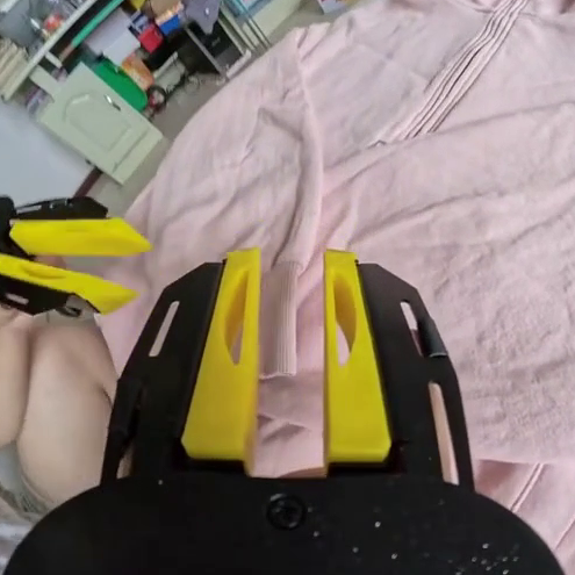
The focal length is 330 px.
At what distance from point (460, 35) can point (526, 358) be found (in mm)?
381

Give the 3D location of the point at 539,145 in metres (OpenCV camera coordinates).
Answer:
(0.203, -0.109, 0.201)

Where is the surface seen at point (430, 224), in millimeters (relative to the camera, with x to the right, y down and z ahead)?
(107, -45, 228)

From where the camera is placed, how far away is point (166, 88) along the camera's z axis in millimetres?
2140

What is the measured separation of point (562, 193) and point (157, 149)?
222.9cm

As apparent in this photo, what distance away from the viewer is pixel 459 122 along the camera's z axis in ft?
0.83

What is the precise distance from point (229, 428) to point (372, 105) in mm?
363

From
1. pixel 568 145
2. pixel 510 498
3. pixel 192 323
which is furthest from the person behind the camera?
pixel 568 145

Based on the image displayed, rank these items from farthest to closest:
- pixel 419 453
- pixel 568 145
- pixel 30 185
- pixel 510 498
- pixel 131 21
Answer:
pixel 30 185
pixel 131 21
pixel 568 145
pixel 510 498
pixel 419 453

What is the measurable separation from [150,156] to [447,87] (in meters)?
2.11

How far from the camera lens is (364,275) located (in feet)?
0.34

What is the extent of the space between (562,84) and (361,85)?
0.761 ft

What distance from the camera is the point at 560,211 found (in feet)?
0.57

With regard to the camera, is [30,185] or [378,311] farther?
[30,185]

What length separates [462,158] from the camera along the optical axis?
23.4 cm

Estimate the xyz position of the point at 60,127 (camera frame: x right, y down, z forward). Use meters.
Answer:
(-1.351, -0.915, 1.521)

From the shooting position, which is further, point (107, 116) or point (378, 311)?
point (107, 116)

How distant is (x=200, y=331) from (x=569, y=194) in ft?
0.82

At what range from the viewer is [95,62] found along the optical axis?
5.293 feet

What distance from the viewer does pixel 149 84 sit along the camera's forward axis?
6.332 feet

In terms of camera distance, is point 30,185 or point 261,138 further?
point 30,185

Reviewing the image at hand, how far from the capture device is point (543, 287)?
163mm

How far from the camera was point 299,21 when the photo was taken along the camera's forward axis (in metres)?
1.68
